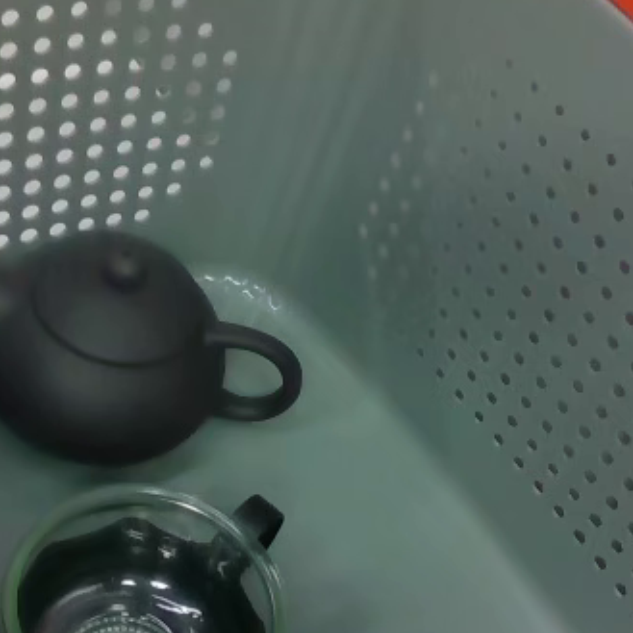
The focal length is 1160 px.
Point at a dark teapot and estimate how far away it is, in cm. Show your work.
Location: (101, 343)
Edges: (102, 232), (159, 454)
Size in pixels = sqrt((159 - 102)^2 + (454 - 232)^2) = 229 px
Physical size: about 7.3 cm
Depth = focal length * physical size / size in pixels = 1160 * 7.3 / 229 = 37.0 cm
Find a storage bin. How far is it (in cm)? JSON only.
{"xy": [558, 472], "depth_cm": 36.8}
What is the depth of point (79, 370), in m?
0.350
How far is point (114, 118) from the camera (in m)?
0.367
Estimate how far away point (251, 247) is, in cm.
43.7
